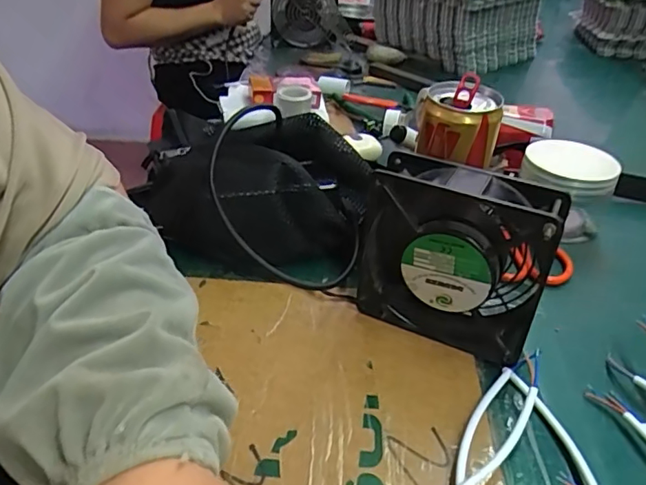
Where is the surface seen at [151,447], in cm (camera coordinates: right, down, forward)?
(-7.1, 8.4, 21.9)

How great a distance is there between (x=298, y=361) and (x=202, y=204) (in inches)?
6.68

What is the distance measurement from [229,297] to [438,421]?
0.179 metres

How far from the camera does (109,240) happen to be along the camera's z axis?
0.308 m

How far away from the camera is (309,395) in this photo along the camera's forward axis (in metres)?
0.340

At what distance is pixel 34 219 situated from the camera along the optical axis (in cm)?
29.6

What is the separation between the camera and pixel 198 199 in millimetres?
454

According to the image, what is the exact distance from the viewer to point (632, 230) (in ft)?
1.752

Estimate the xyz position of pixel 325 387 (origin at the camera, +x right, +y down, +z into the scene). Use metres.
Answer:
(0.002, 0.094, 0.344)

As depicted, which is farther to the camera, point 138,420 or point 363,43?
point 363,43

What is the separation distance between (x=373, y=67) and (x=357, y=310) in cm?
55.6

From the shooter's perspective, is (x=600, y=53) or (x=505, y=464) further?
(x=600, y=53)

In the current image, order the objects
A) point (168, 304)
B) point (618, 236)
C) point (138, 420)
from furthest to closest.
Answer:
point (618, 236) > point (168, 304) > point (138, 420)

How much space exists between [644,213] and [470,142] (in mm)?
284

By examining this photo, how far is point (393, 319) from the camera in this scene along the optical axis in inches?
15.46

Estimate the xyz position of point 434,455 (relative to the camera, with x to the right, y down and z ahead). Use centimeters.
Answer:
(6.5, 12.3, 30.8)

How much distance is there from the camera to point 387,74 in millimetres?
822

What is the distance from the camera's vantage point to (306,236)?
453mm

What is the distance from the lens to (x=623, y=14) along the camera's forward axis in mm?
1007

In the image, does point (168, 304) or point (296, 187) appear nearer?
point (168, 304)

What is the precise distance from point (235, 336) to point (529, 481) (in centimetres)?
20.9

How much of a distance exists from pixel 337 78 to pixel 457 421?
55.4 cm

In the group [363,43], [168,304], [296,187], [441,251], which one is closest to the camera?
[168,304]
